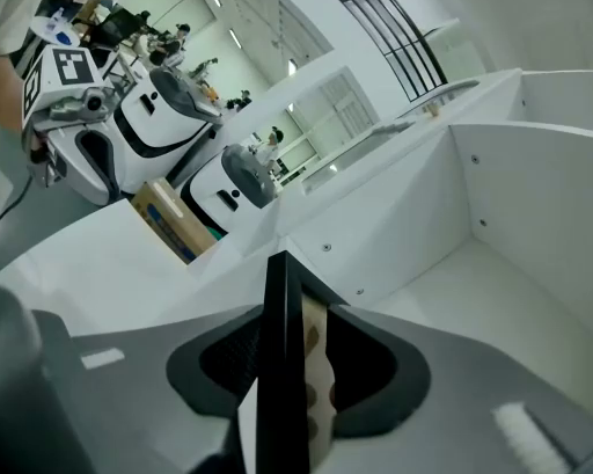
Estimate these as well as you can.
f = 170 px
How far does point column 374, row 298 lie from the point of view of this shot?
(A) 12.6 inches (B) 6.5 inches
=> (A) 12.6 inches
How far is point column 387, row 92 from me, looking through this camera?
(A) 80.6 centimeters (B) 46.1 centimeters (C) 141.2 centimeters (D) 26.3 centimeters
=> (C) 141.2 centimeters
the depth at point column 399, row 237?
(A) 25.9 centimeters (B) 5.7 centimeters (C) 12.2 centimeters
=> (A) 25.9 centimeters
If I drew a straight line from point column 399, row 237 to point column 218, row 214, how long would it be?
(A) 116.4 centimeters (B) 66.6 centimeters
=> (A) 116.4 centimeters
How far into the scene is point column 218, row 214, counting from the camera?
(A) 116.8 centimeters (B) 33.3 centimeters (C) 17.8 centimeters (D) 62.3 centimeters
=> (A) 116.8 centimeters
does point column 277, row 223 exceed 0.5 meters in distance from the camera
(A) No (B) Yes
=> (A) No
